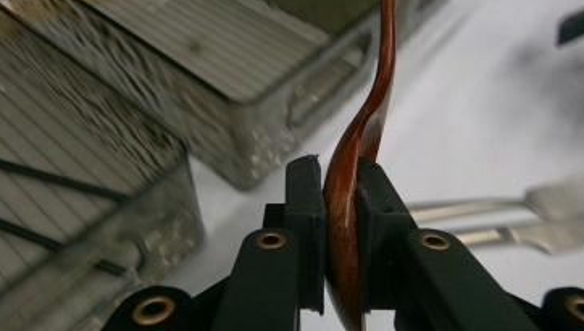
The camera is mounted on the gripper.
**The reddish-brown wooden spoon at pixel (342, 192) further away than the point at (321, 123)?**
no

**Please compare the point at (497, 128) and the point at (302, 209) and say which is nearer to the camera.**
the point at (302, 209)

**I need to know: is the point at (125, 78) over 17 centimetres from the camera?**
yes

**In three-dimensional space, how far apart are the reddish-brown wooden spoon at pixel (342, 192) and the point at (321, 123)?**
~15.9 centimetres

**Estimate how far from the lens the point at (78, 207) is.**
~19.9 centimetres

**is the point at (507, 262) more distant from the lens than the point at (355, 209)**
yes

